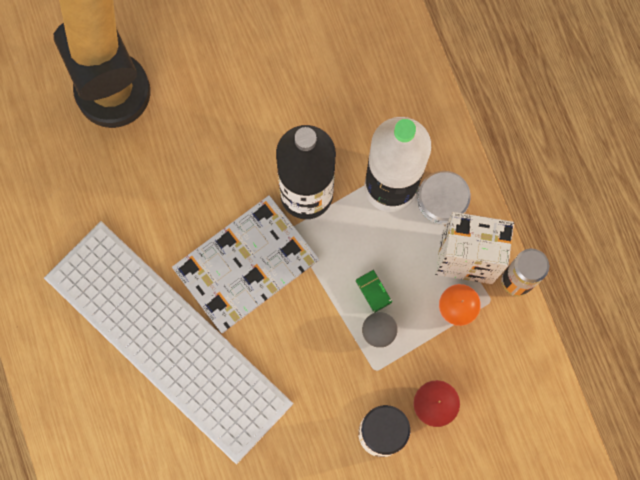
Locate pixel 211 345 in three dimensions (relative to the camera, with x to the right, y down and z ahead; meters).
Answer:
(-0.173, 0.169, 1.839)

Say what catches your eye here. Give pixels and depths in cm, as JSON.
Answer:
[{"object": "box", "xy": [373, 291], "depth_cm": 185.3}]

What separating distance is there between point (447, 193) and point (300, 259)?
0.263 m

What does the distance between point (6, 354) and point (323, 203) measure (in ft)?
1.852

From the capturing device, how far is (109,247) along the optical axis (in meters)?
1.872

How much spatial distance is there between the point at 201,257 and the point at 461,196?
43.5cm

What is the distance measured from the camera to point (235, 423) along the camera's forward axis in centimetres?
181.6

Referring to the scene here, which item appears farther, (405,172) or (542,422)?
(542,422)

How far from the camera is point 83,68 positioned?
1.731 m

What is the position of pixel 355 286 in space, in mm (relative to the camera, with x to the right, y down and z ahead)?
(58, 76, 1877)

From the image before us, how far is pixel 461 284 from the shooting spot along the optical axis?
1.839 metres

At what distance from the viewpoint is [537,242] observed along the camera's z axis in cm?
262.7

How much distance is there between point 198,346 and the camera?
1.838 metres

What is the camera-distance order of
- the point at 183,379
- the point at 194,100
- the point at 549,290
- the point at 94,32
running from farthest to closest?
the point at 549,290, the point at 194,100, the point at 183,379, the point at 94,32

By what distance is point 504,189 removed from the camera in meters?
2.653

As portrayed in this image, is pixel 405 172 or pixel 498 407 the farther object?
pixel 498 407

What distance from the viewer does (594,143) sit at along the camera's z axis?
2.678 metres

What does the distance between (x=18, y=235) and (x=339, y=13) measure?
658 millimetres
